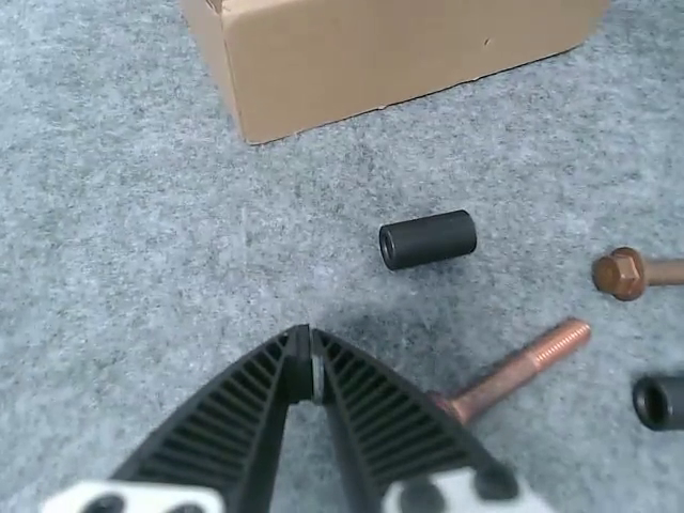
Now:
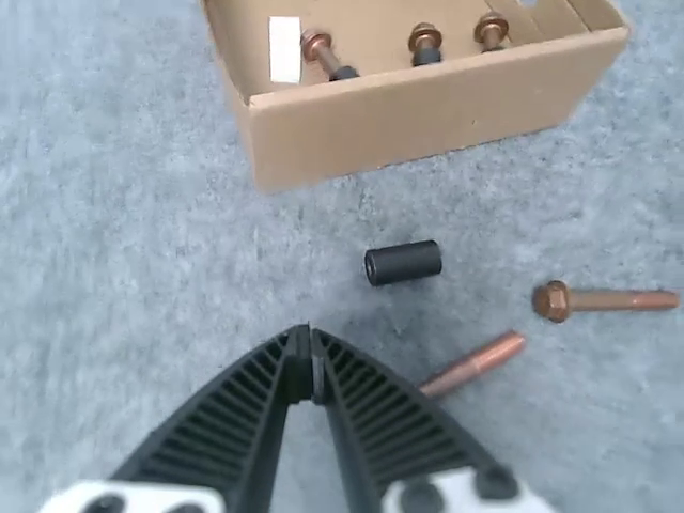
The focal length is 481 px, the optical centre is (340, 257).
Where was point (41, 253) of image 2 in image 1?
out of view
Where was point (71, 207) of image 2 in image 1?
[19, 197]
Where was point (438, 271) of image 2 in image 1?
[472, 249]
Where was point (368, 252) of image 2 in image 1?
[383, 229]
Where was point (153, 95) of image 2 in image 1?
[120, 69]
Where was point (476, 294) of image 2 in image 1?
[520, 275]
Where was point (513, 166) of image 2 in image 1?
[549, 125]
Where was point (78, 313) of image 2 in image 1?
[23, 322]
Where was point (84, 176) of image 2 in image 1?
[37, 161]
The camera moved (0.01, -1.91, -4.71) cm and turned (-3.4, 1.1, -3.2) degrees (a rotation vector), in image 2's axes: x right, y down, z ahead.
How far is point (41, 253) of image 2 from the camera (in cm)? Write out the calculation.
Match in image 1: out of view, so can't triangulate
Estimated depth ≈ 23.1 cm
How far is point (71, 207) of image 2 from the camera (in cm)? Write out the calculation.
Match in image 1: (19, 197)
Lens distortion: small
With the camera's turn undone = (19, 197) rotated by (3.4, -1.1, 3.2) degrees = (7, 148)
Parallax in x = 7 − 71 = -64 px
Pixels from centre = 7 − 340 = -333 px
Depth = (focal length × move right − pixels from centre × move ahead) ÷ parallax = (481 × 0.01 − (-333) × (-4.71)) ÷ (-64) = (4.81 − 1568.43) ÷ (-64) = -1563.62 ÷ (-64) = 24.4 cm
